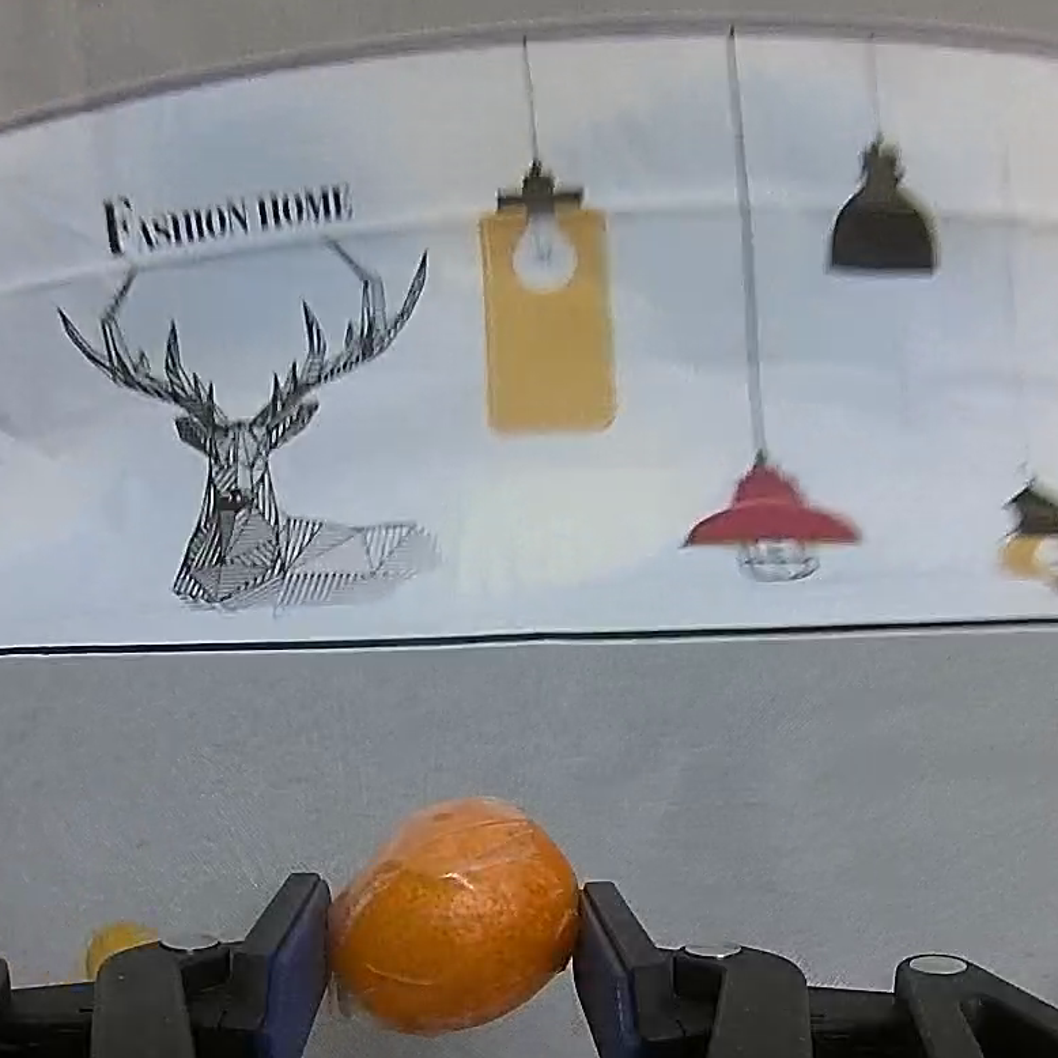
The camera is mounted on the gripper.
the orange @ <458, 921> physical width (inches):
1.4
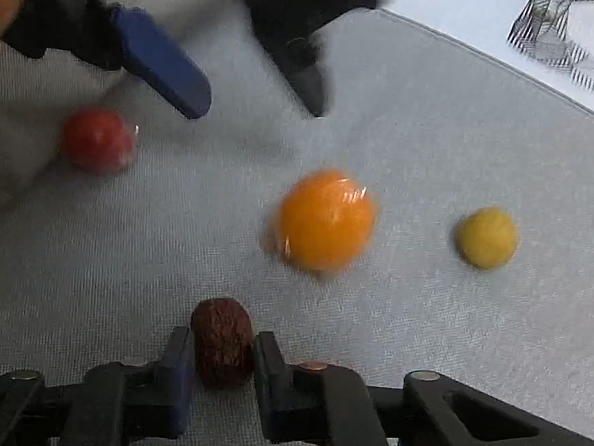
the small red fruit @ <99, 140> physical width (inches):
1.4
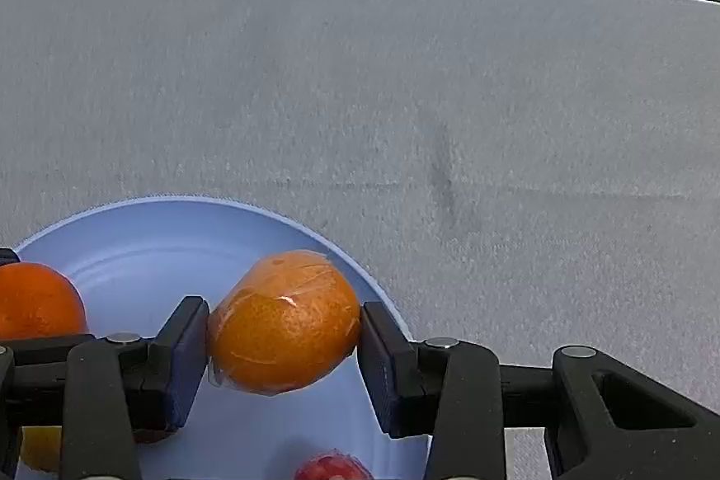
the plastic-wrapped orange @ <287, 322> physical width (inches):
1.4
